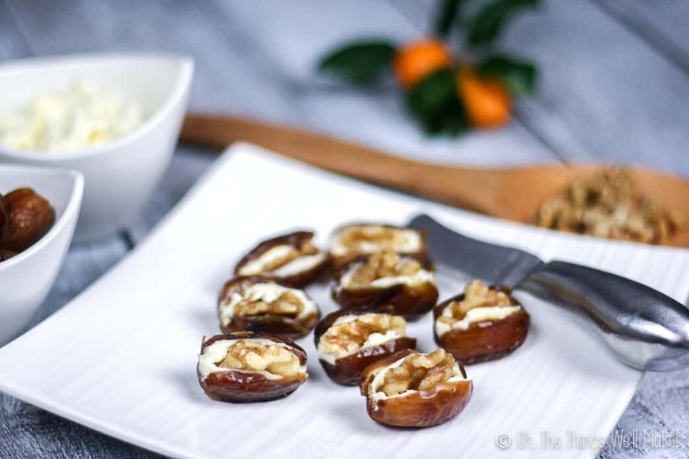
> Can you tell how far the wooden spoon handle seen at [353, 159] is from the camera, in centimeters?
69.3 cm.
